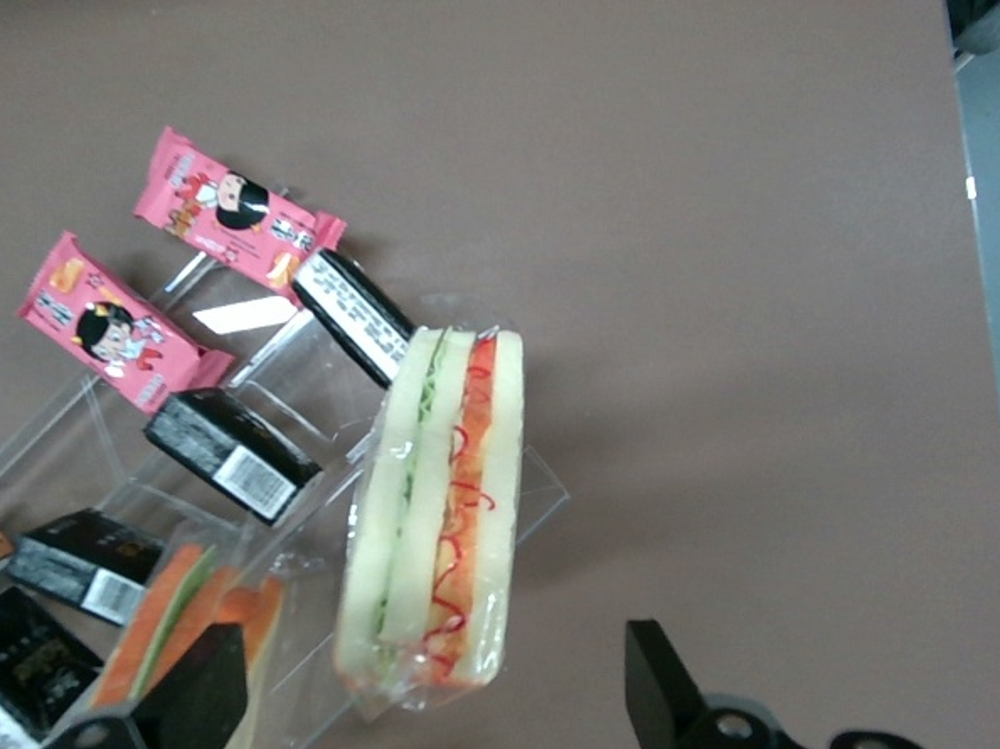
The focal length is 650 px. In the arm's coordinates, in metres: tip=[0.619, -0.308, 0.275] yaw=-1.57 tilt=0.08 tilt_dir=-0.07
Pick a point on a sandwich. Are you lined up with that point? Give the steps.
Sandwich: pixel (433, 505)
Going straight down, the gripper lands at: (451, 566)
Error right in the image ≈ -0.007 m
Error up in the image ≈ 0.016 m
Image right, in the arm's axes = (cos(yaw), sin(yaw)) = (cos(-1.57), sin(-1.57)) = (0.001, -1.000)
Image up, in the arm's axes = (-sin(yaw), cos(yaw)) = (1.000, 0.001)
Move = error right × image right + error up × image up = -0.007 × (0.001, -1.000) + 0.016 × (1.000, 0.001) = (0.016, 0.007) m
Target = tip + move = (0.619, -0.308) + (0.016, 0.007) = (0.635, -0.301) m
Length of the move = √(0.016² + 0.007²) = 0.017 m
Lined up (within 0.02 m)? 0.017 < 0.02, so yes
